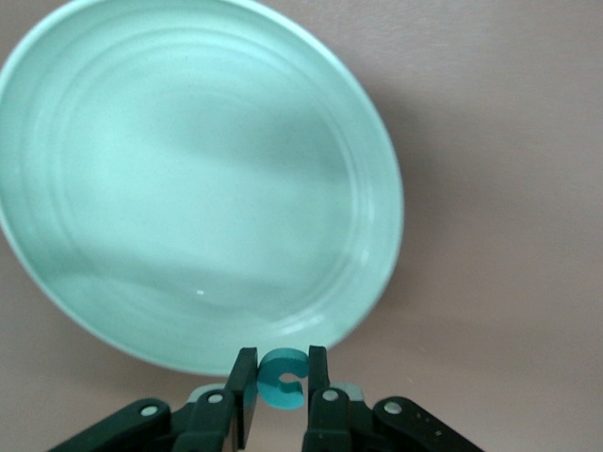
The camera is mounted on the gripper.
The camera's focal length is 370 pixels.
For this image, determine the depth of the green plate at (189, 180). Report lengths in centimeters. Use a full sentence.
Relative to the camera, the green plate at (189, 180) sits at a depth of 18.7 centimeters.
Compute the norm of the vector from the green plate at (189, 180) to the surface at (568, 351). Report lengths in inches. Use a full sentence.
The estimated distance from the surface at (568, 351) to the green plate at (189, 180) is 9.8 inches.
